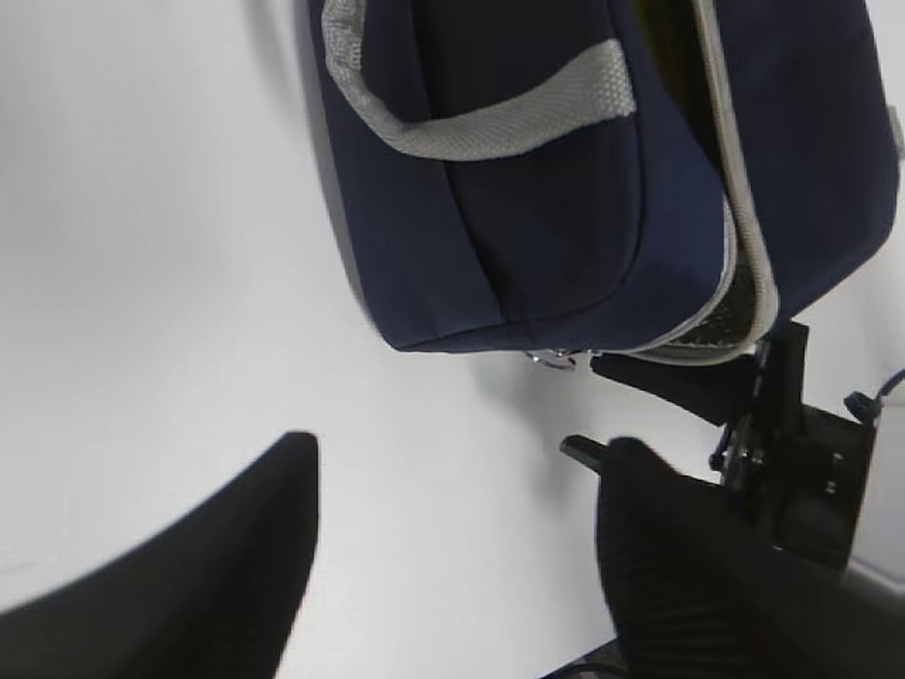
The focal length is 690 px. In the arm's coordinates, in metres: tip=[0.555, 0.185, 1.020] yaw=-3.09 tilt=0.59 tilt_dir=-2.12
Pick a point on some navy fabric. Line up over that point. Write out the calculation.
Navy fabric: at (822, 159)
Where the gripper would land: (282, 426)
Gap right in the image ≈ 0.144 m
Gap up in the image ≈ 0.096 m
Image right, in the arm's axes = (cos(yaw), sin(yaw)) = (cos(-3.09), sin(-3.09)) = (-0.999, -0.052)
Image up, in the arm's axes = (-sin(yaw), cos(yaw)) = (0.052, -0.999)
Move = gap right × image right + gap up × image up = 0.144 × (-0.999, -0.052) + 0.096 × (0.052, -0.999) = (-0.139, -0.103) m
New position = tip + move = (0.555, 0.185) + (-0.139, -0.103) = (0.416, 0.082) m
Length of the move = √((-0.139)² + (-0.103)²) = 0.173 m
Already lined up (within 0.02 m)? 0.173 ≥ 0.02, so no
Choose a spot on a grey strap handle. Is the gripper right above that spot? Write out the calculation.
Grey strap handle: at (588, 92)
Where the gripper would land: (282, 426)
Gap right in the image ≈ 0.045 m
Gap up in the image ≈ 0.094 m
Image right, in the arm's axes = (cos(yaw), sin(yaw)) = (cos(-3.09), sin(-3.09)) = (-0.999, -0.052)
Image up, in the arm's axes = (-sin(yaw), cos(yaw)) = (0.052, -0.999)
Move = gap right × image right + gap up × image up = 0.045 × (-0.999, -0.052) + 0.094 × (0.052, -0.999) = (-0.040, -0.096) m
New position = tip + move = (0.555, 0.185) + (-0.040, -0.096) = (0.515, 0.089) m
Length of the move = √((-0.040)² + (-0.096)²) = 0.104 m
Lined up (within 0.02 m)? 0.104 ≥ 0.02, so no
